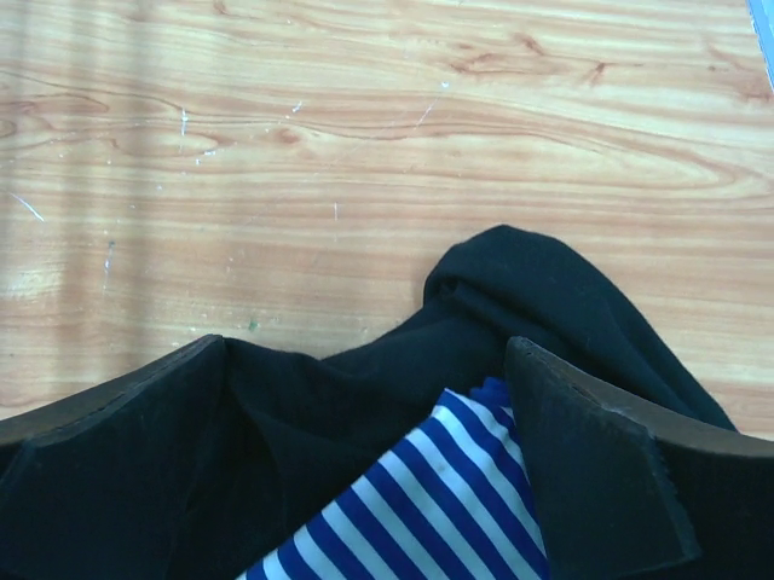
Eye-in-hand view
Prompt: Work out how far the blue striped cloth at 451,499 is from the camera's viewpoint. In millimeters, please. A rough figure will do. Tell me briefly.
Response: Estimated at 127 mm.

